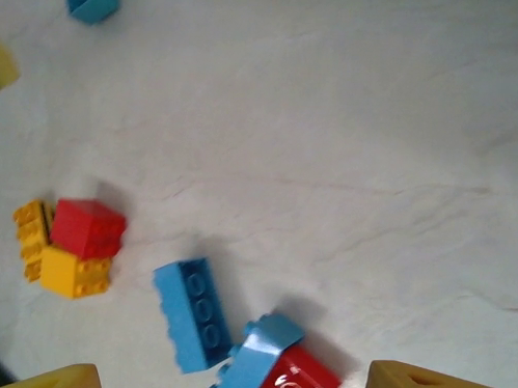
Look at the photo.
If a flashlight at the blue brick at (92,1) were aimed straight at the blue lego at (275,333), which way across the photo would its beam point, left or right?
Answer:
Right.
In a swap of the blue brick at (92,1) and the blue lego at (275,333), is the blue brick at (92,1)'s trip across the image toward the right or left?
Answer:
Right.
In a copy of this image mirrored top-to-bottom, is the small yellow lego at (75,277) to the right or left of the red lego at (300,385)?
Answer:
Left.
